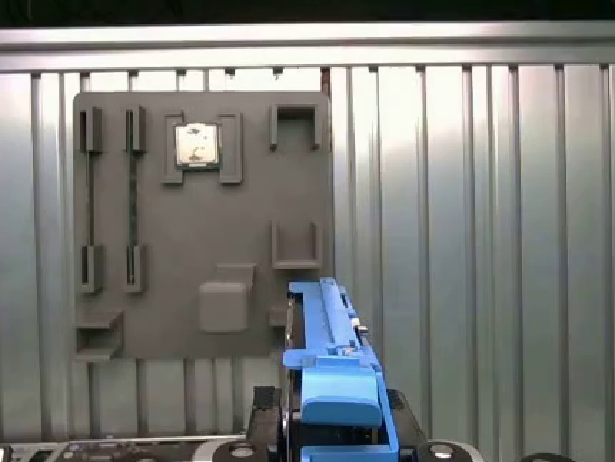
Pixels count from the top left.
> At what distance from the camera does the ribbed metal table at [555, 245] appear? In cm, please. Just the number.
48.1
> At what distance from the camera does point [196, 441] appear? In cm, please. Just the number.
46.2
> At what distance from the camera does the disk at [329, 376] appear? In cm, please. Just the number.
13.0
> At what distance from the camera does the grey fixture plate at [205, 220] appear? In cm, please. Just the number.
45.7
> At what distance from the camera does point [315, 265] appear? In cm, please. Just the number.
42.5
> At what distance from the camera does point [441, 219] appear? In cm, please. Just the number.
47.4
